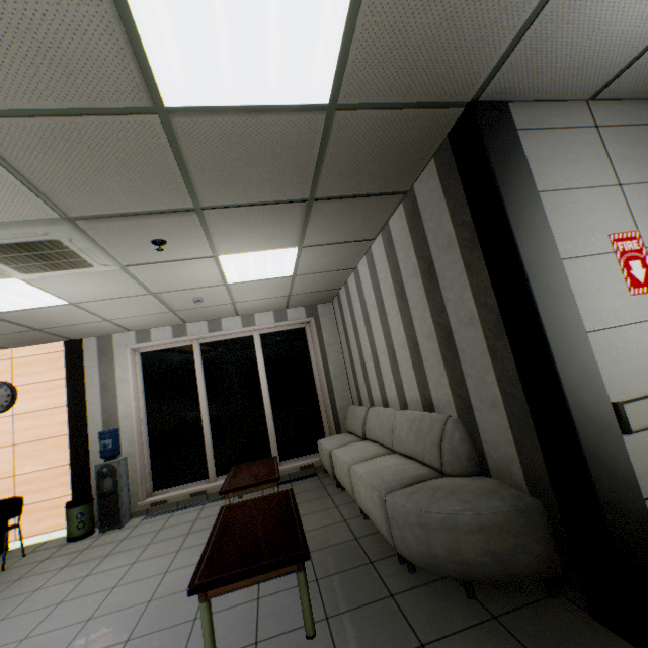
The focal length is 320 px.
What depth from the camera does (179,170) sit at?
91.2 inches

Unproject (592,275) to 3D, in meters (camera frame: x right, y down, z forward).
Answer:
(1.75, -0.31, 2.11)

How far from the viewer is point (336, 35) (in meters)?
1.62

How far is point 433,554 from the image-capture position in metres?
2.32

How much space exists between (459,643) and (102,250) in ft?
13.5

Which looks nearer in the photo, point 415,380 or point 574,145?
point 574,145

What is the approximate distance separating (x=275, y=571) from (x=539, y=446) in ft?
6.41

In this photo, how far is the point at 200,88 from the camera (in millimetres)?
1752

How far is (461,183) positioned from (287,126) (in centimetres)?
135

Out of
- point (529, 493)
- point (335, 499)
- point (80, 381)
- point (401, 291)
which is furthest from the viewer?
point (80, 381)

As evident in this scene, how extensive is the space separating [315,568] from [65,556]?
3.92 m

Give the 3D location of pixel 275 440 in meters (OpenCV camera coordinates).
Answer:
(-0.95, 2.30, 6.38)

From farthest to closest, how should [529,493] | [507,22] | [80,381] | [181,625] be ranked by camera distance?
[80,381]
[181,625]
[529,493]
[507,22]

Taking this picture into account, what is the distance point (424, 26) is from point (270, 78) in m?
0.83

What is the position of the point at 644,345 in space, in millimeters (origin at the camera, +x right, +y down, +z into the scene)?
(2038, 138, 2061)

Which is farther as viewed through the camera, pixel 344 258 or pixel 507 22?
pixel 344 258

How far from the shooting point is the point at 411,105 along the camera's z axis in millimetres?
2162

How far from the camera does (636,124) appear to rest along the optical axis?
2486mm

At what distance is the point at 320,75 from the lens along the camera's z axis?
1811 mm

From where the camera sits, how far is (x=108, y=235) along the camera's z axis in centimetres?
294

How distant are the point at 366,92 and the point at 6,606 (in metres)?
5.82

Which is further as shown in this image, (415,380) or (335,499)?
(335,499)

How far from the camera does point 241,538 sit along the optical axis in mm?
2656
